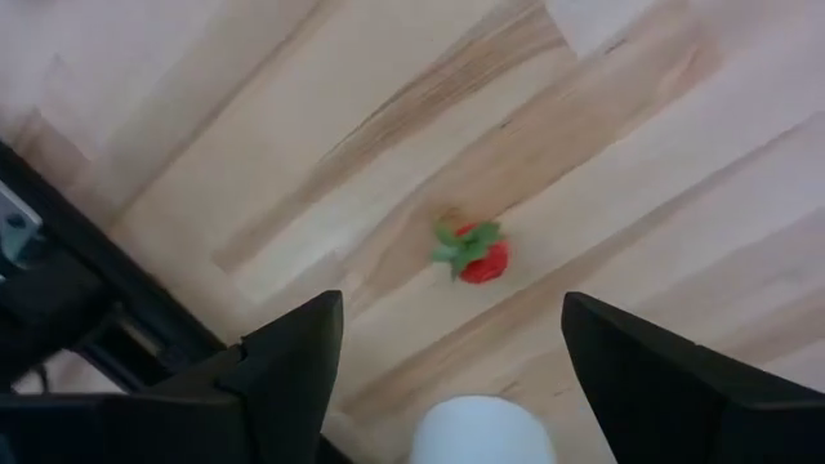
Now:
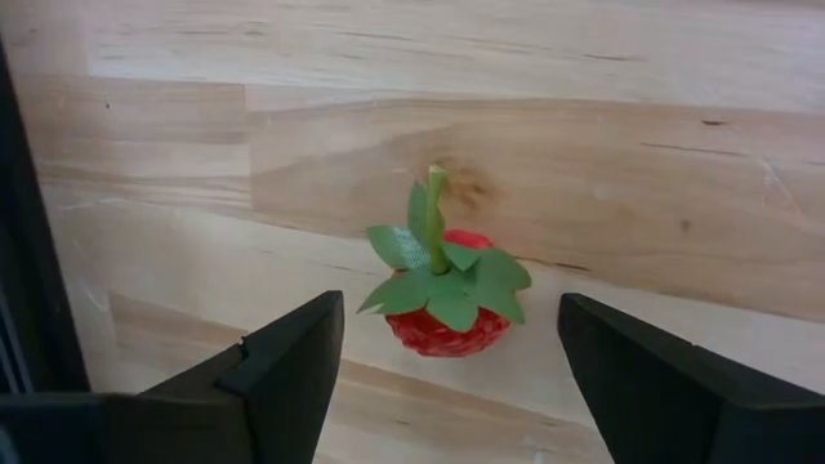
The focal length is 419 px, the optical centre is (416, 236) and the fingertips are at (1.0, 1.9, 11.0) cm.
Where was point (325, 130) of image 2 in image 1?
[381, 237]
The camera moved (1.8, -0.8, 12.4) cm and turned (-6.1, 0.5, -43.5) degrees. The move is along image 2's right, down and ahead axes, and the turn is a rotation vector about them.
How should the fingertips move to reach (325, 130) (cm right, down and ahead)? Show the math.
In image 1: (381, 237)
Lens distortion: small
With the camera's turn undone = (381, 237) rotated by (6.1, -0.5, 43.5) degrees = (403, 170)
Parallax in x = 403 - 325 = 78 px
Pixels from centre = 403 - 416 = -13 px
Depth = (focal length · move right - pixels from centre · move ahead) / parallax = (419 · 1.8 - (-13) · 12.4) / 78 = (754.2 - (-161.2)) / 78 = 915.4 / 78 = 11.7 cm
Right of the camera = (x - centre x) · depth / focal length = (325 - 416) · 11.7 / 419 = -2.5 cm
Down from the camera = (y - centre y) · depth / focal length = (130 - 236) · 11.7 / 419 = -3.0 cm
Offset = (right, down, depth) - fingertips = (-2.5, -3.0, 11.7) - (1.0, 1.9, 11.0) = (-3.5, -4.9, 0.7) cm
Between the fingers? no
